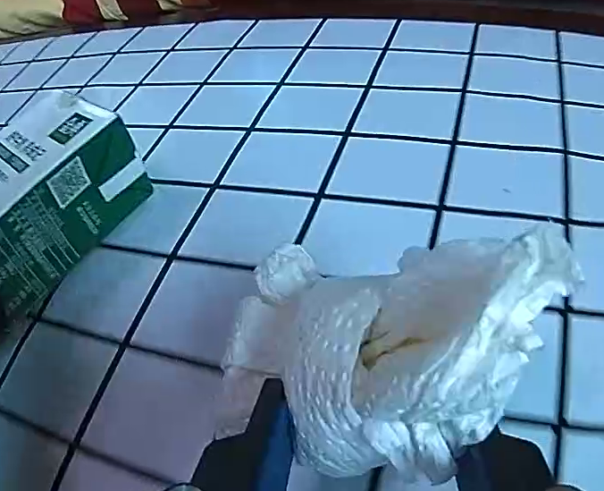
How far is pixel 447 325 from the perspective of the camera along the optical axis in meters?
0.09

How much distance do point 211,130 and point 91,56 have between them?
0.546 ft

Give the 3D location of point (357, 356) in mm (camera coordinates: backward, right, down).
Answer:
(-99, 10, 20)

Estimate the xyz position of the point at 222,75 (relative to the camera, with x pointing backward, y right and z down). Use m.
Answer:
(-0.291, -0.045, -0.093)

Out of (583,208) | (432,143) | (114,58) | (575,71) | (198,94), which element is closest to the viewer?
(583,208)

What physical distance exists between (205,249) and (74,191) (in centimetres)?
5.3

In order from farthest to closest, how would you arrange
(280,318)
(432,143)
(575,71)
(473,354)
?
(575,71) > (432,143) > (280,318) > (473,354)

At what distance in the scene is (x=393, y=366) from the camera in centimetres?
9.3

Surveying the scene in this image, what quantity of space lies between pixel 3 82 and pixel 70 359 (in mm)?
289

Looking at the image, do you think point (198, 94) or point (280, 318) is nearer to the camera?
point (280, 318)

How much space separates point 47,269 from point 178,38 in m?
0.21

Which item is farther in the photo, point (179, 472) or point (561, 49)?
point (561, 49)

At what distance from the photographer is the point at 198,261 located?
7.80 inches

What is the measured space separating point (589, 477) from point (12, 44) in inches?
20.09

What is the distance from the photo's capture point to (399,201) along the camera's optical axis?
0.20 meters

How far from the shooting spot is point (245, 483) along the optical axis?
83 millimetres

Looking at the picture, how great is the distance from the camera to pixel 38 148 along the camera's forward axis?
6.91 inches

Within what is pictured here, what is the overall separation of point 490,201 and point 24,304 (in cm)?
17.4

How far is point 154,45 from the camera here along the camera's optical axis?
1.121 ft

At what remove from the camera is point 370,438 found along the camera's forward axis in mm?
96

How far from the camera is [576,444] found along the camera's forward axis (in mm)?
125

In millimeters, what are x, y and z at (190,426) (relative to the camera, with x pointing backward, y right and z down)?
(-154, -34, 53)

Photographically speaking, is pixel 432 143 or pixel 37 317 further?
pixel 432 143
